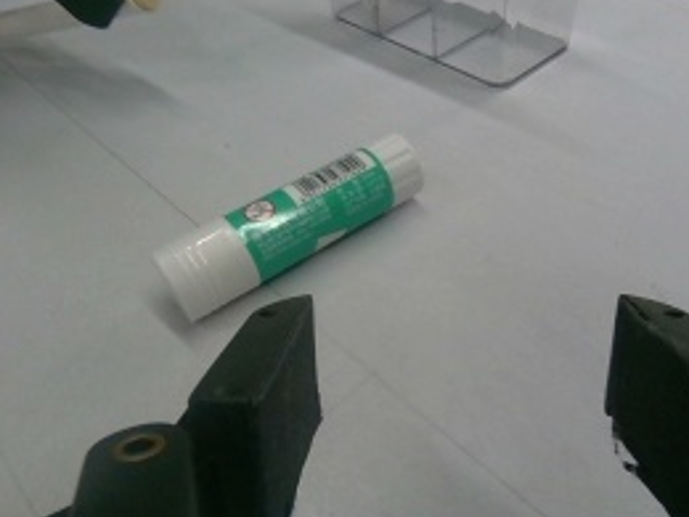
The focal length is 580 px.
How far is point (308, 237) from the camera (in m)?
0.193
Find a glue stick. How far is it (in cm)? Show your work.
Location: (290, 224)
Edge pixels: (173, 287), (418, 155)
Size in pixels = √((418 - 173)² + (287 - 155)²) = 278 px
Physical size ≈ 9.5 cm
Depth = focal length × physical size / size in pixels = 580 × 9.5 / 278 = 19.8 cm
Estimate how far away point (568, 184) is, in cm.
22.6
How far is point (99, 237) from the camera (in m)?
0.221
